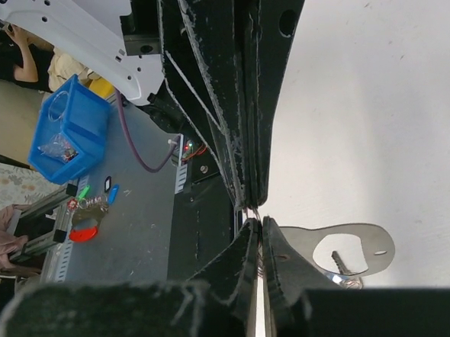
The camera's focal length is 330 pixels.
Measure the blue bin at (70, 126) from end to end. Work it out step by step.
Actual size ≈ 26.3 cm
Endpoints: (59, 183), (84, 86)
Size in the image = √((84 − 59)² + (183 − 86)²) = 100 px
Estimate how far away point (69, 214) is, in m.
0.815
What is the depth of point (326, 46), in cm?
53.0
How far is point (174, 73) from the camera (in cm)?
16.6
